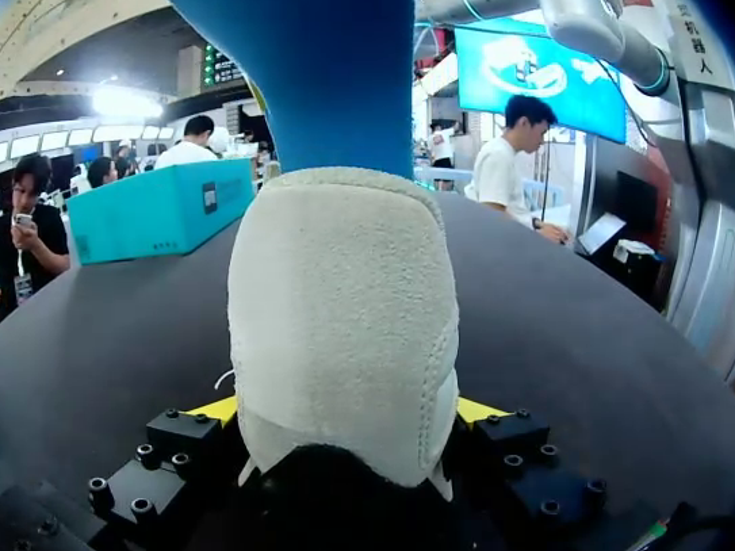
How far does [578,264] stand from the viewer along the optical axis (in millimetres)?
366

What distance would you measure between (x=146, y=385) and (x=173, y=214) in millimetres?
298

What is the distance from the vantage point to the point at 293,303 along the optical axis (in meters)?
0.063

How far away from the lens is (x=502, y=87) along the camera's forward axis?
116.8 centimetres

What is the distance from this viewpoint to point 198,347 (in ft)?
0.602

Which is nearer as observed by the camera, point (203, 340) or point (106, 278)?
point (203, 340)

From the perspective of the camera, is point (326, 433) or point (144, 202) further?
point (144, 202)

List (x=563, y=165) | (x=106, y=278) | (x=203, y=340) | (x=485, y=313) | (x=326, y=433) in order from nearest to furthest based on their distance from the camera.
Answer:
1. (x=326, y=433)
2. (x=203, y=340)
3. (x=485, y=313)
4. (x=106, y=278)
5. (x=563, y=165)

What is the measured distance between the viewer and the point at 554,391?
0.482 feet

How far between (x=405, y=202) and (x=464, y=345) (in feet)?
0.525

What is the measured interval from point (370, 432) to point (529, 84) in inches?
68.81

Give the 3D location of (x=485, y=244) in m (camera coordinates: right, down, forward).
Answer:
(0.187, -0.050, 0.426)

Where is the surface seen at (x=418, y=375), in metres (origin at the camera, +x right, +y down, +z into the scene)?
(0.012, 0.023, 0.064)

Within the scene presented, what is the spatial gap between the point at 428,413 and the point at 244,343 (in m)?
0.050

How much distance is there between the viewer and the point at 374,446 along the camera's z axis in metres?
0.062

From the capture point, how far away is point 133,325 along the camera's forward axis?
199 millimetres

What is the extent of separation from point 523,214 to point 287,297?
1.267 metres

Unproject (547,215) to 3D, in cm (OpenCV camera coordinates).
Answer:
(133.5, -45.0, 178.8)

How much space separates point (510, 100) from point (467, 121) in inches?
167.61

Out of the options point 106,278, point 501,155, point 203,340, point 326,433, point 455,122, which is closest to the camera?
point 326,433

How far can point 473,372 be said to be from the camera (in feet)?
0.559

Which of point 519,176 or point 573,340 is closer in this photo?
point 573,340

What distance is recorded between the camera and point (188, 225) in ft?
1.218
